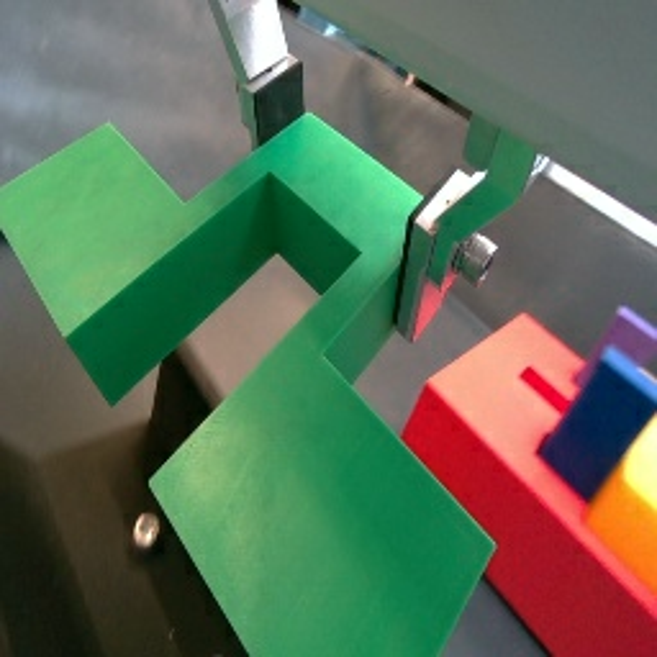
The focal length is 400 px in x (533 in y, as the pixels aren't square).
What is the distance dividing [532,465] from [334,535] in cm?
17.9

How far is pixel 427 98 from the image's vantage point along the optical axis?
55.3 cm

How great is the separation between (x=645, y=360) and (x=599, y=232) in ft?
0.592

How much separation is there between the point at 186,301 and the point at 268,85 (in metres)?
0.063

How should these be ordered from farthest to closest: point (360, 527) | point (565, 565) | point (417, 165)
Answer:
point (417, 165), point (565, 565), point (360, 527)

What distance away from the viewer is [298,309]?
347 mm

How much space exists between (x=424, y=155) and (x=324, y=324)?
19.29 inches

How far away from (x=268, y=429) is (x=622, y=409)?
0.656ft

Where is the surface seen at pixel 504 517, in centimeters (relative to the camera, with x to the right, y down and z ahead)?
(10.0, 7.8, 21.7)

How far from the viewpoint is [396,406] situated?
0.309 m

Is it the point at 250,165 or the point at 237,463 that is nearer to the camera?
the point at 237,463

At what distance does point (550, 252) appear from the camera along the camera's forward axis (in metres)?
0.464

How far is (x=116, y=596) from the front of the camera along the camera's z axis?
0.145 meters

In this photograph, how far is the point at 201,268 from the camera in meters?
0.136

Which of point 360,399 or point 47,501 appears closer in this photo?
point 360,399

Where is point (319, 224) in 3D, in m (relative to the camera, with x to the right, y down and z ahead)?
(-0.001, -0.026, 0.133)

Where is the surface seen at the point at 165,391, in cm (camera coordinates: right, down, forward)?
(-7.3, 2.2, 18.6)

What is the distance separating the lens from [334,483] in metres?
0.092

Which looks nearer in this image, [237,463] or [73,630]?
[237,463]

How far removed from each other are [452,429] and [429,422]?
14mm

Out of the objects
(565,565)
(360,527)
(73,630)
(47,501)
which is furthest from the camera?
(565,565)

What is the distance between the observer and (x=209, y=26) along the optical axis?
1.288 feet

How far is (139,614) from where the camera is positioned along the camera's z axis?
14.4 centimetres
